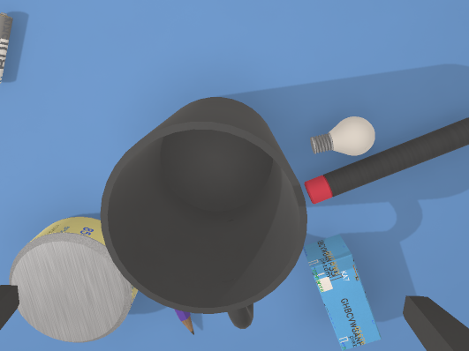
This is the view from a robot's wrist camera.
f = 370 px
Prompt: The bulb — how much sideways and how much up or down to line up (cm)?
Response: right 8.0 cm and up 1.5 cm

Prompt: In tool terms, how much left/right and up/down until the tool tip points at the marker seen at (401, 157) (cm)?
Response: right 11.8 cm and up 0.2 cm

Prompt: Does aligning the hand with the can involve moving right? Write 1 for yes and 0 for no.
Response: 0

